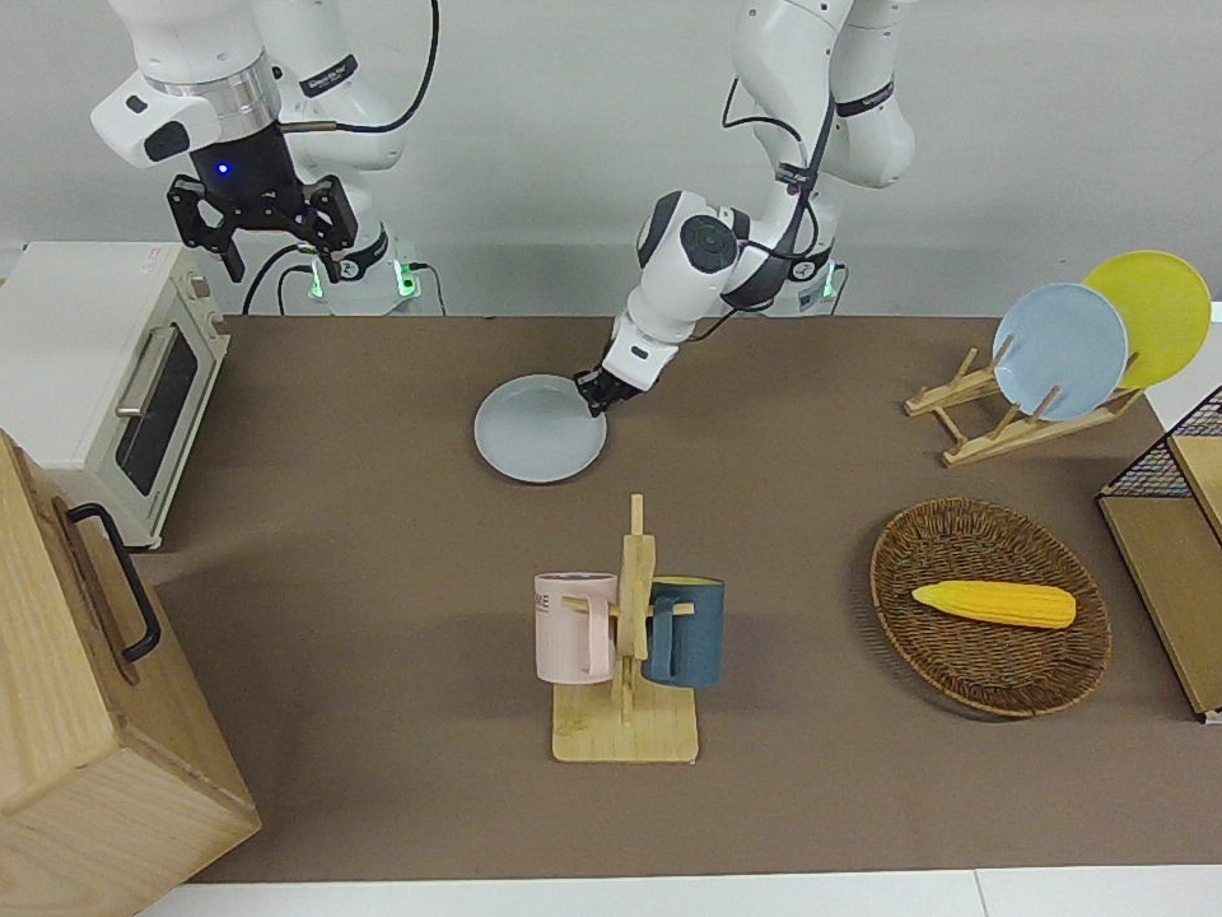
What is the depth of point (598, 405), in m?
1.096
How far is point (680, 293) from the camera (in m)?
0.860
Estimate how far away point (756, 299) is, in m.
0.948
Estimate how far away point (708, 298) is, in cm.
86.8
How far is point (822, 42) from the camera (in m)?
0.836
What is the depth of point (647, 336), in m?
0.926
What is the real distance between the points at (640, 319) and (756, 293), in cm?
14.8
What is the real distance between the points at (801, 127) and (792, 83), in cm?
5.0
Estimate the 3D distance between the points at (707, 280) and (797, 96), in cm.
23.0
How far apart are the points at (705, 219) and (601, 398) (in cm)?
30.8
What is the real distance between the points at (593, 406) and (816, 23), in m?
0.533
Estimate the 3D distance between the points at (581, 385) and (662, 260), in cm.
23.1
